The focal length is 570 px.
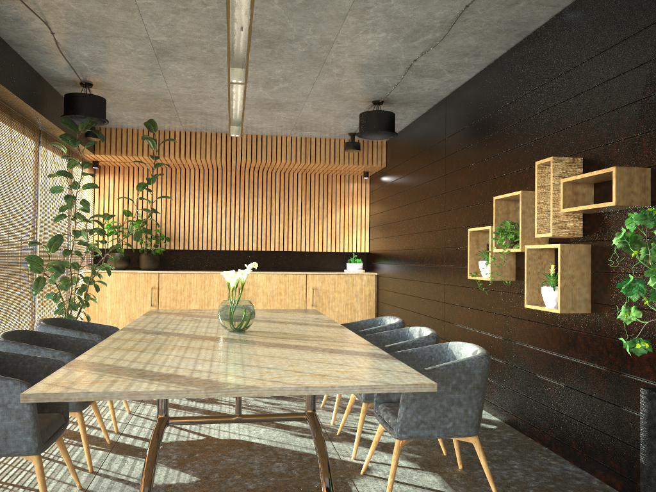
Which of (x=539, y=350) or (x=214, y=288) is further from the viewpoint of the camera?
(x=214, y=288)

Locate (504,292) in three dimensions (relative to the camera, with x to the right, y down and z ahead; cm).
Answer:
(166, 44, 534)

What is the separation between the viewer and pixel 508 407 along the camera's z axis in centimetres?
523

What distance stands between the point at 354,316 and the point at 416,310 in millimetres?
2227

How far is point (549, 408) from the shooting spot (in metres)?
4.55

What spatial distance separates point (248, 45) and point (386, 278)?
6168 mm

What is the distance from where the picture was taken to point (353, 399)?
4773 mm

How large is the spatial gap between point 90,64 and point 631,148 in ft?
16.8

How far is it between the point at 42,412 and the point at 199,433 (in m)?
1.55

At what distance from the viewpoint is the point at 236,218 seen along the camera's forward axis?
10199 mm

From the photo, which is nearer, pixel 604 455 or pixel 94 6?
pixel 604 455

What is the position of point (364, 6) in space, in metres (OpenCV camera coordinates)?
(0.28, -1.88, 4.47)

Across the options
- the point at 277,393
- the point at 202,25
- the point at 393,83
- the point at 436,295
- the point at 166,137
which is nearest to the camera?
the point at 277,393

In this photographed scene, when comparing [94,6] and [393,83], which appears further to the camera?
[393,83]

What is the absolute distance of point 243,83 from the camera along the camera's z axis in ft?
14.7

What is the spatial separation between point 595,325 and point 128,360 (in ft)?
10.2

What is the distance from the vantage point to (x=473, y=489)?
375cm

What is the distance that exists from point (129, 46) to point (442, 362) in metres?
4.06

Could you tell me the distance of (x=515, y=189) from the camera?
516 centimetres

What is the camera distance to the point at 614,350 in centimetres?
380

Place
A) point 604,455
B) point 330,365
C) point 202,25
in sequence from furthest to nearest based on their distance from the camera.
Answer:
1. point 202,25
2. point 604,455
3. point 330,365

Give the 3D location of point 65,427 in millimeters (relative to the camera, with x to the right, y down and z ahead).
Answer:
(-1640, 1136, 3552)

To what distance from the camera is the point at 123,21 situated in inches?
189
